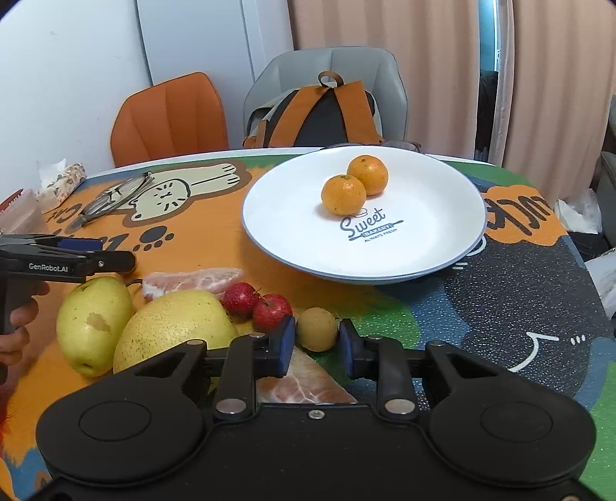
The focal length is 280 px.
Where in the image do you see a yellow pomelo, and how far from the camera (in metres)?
[173, 328], 0.124 metres

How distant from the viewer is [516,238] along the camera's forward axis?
8.95 inches

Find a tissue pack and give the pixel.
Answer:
[62,179]

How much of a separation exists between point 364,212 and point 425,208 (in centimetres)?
5.9

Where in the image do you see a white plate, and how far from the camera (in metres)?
[424, 239], 0.231 metres

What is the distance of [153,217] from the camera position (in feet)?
1.06

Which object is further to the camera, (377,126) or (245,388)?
(377,126)

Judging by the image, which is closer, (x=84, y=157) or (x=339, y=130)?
(x=339, y=130)

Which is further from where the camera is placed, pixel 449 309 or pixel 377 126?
pixel 377 126

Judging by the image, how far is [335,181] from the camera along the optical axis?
0.25 meters

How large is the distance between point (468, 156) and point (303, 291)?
1485 millimetres

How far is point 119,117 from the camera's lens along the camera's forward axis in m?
0.83

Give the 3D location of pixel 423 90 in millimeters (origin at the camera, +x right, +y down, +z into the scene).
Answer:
(519, -791, 1163)

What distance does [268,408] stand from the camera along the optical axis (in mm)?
57

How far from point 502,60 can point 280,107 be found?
3.773 feet

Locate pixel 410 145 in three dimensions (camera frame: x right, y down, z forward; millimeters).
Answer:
(130, -148, 361)

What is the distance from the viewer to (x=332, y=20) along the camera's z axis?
1033mm

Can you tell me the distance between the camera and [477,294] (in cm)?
18.8

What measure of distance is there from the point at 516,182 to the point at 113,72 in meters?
1.30

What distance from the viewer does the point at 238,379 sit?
68mm

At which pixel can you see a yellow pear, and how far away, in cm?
(92,328), 12.8 cm
